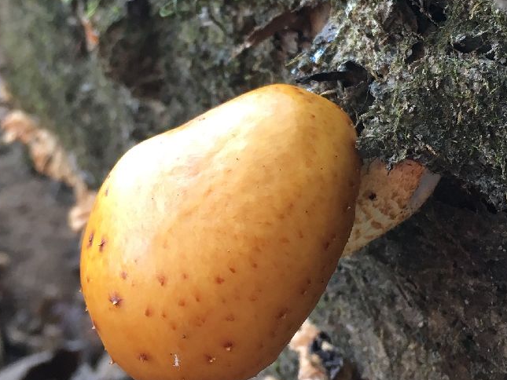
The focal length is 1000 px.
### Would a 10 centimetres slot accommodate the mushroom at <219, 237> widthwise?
Yes.

